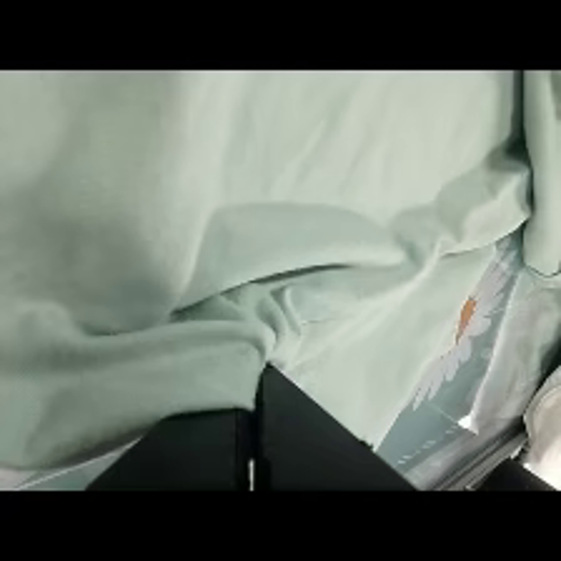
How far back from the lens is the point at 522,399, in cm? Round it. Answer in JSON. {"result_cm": 57}
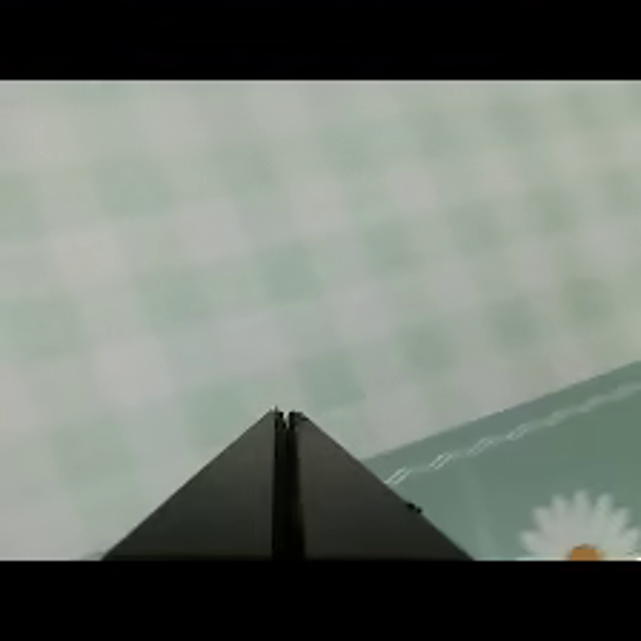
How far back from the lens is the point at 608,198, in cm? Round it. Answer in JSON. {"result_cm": 59}
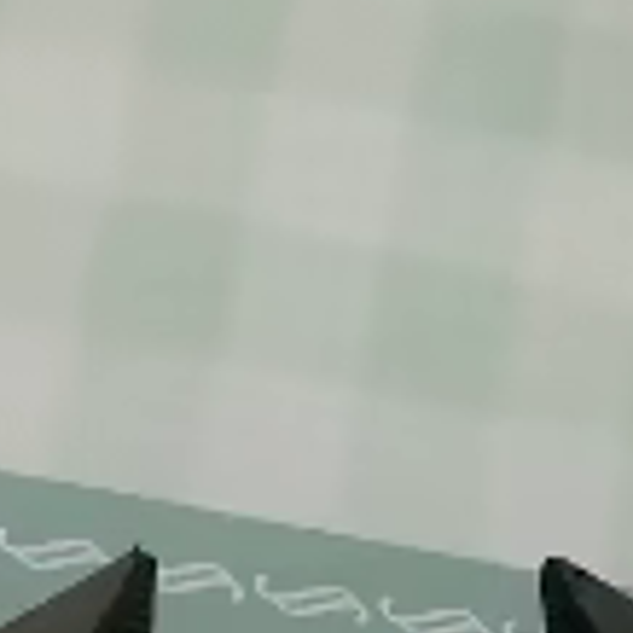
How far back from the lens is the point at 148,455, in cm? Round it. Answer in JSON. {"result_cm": 37}
